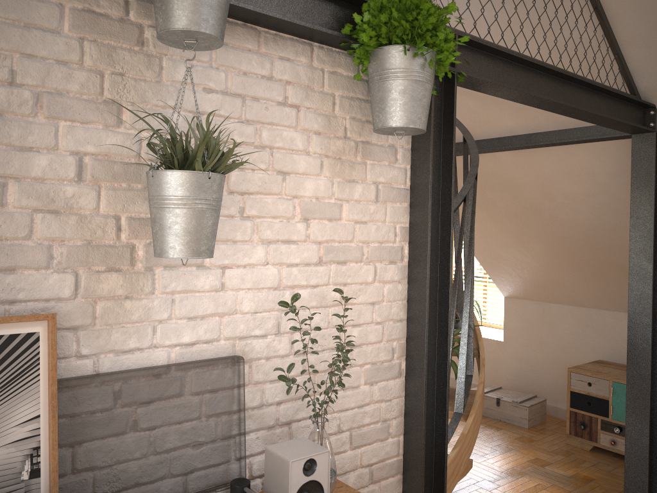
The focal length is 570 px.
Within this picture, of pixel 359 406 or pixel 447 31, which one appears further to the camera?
pixel 359 406

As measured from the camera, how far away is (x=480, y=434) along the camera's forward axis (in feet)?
16.1

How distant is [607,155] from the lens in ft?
12.2

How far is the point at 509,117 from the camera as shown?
3919 millimetres

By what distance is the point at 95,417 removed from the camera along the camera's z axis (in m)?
1.40

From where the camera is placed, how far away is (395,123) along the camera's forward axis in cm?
176

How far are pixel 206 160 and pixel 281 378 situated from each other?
685 millimetres

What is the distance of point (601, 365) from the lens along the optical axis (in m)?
4.89

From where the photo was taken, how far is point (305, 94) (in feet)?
5.95

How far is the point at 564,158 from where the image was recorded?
3.94m

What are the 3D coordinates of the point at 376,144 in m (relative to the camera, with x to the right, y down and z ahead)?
(0.17, -0.27, 2.01)

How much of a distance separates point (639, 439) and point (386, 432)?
204cm

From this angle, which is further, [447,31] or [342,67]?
[342,67]

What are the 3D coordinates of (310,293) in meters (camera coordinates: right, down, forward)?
(-0.06, 0.23, 1.83)

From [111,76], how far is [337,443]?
134 centimetres

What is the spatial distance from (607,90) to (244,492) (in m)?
2.56

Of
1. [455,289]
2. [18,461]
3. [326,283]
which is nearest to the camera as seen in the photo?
[18,461]

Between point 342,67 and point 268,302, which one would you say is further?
point 342,67

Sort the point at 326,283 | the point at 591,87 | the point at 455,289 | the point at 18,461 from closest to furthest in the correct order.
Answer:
the point at 18,461 → the point at 326,283 → the point at 455,289 → the point at 591,87

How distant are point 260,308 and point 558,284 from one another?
4.21 meters

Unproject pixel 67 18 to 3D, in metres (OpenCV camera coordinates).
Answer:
(-0.63, -0.49, 1.37)

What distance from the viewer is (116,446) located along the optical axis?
4.68 ft

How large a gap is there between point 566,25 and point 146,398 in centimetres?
289
